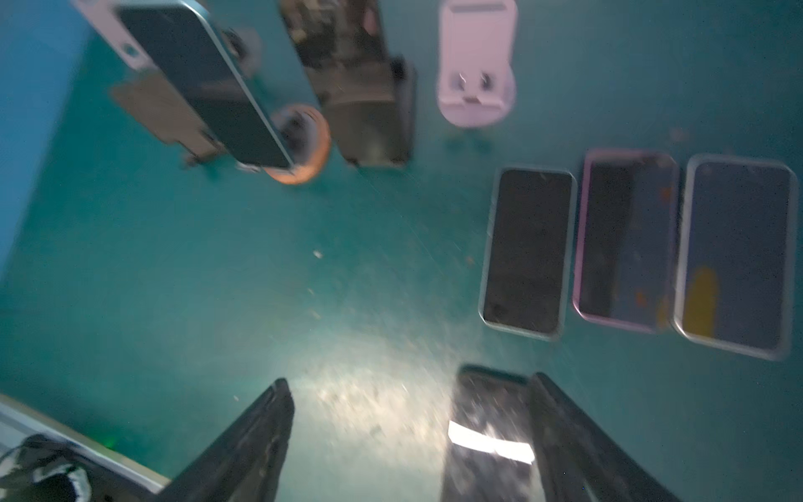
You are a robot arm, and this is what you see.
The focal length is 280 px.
quick check: the dark phone seen at (522, 300) left or right of the tool tip
right

From the tips of the fingers, how far forward along the approach axis is the dark phone seen at (522, 300), in centimetres? Round it. Spell it out.
fourteen centimetres

